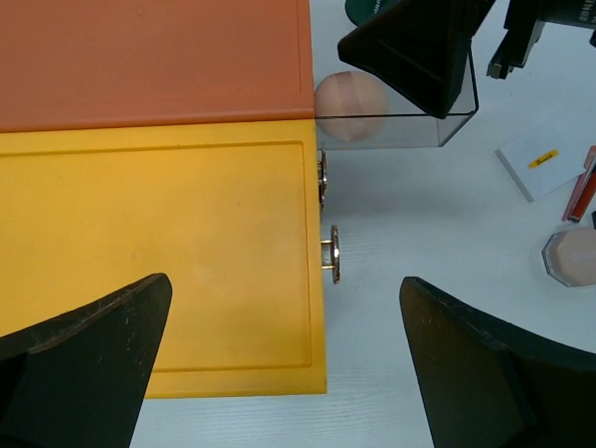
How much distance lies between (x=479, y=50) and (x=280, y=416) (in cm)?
51.0

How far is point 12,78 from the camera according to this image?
10.08 inches

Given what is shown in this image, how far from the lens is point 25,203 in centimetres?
23.9

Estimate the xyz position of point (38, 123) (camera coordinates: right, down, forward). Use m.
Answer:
(-0.164, -0.063, 0.248)

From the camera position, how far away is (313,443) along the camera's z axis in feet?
1.375

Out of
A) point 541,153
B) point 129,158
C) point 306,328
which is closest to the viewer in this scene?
point 306,328

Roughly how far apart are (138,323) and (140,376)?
1.7 cm

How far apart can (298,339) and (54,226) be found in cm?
16.2

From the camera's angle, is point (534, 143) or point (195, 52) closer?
point (195, 52)

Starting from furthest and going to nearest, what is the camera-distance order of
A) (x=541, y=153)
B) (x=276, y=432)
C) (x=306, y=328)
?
(x=541, y=153)
(x=276, y=432)
(x=306, y=328)

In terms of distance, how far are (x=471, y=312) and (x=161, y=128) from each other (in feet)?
0.693

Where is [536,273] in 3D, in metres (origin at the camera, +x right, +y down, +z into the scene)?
(0.277, 0.057, 0.448)

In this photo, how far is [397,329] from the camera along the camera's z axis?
17.37 inches

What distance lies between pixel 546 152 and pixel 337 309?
1.027 feet

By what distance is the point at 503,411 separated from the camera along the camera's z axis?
0.242 feet

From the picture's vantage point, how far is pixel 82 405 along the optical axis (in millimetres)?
89

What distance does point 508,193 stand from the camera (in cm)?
46.8

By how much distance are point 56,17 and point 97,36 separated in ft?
0.107

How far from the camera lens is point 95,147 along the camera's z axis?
244mm

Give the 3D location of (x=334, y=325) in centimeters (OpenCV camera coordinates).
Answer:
(4.1, 11.6, 44.4)

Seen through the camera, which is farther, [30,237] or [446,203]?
[446,203]

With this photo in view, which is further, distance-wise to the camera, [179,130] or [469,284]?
[469,284]

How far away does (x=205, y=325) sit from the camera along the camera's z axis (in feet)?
0.731
